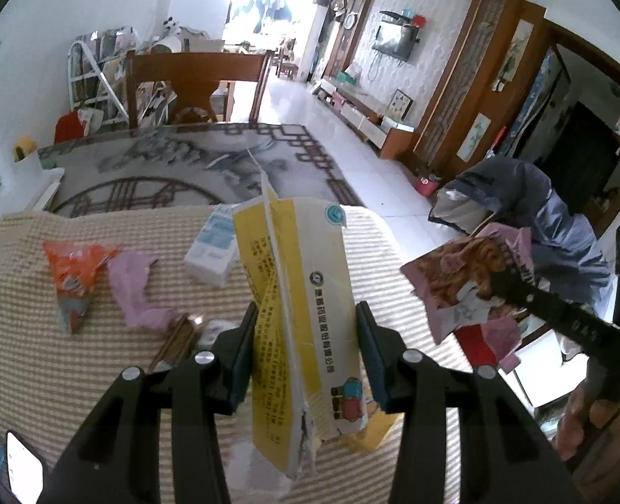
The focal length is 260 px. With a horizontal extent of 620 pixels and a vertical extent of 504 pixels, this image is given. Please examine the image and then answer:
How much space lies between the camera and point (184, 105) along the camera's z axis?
566mm

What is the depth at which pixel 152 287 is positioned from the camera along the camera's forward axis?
27.3 centimetres

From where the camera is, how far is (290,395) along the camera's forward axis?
0.086m

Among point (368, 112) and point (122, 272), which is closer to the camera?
point (122, 272)

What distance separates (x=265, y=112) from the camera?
2627mm

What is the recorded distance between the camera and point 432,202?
2.179 metres

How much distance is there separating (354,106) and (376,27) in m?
1.380

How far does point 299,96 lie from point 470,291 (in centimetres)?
393.4

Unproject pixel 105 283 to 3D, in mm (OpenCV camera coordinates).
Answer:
(-261, 43, 251)

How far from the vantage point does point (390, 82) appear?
8.360 ft

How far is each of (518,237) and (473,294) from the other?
2.37 inches

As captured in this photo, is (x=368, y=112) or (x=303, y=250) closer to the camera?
(x=303, y=250)

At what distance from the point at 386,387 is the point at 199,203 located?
396 mm

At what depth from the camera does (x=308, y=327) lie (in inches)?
3.89

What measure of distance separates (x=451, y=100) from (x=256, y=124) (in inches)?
85.59

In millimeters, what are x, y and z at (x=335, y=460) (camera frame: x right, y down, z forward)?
(26, 216, 201)

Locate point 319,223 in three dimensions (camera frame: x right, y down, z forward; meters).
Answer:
(0.004, -0.012, 0.112)

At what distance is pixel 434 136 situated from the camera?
2.143 m

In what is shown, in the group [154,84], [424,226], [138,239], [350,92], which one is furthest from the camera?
[350,92]

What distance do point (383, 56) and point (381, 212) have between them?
2.354 meters

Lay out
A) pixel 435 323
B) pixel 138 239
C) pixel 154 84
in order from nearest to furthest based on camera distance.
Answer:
1. pixel 435 323
2. pixel 138 239
3. pixel 154 84

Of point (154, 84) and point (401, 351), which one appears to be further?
point (154, 84)

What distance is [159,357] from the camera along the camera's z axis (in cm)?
18.6
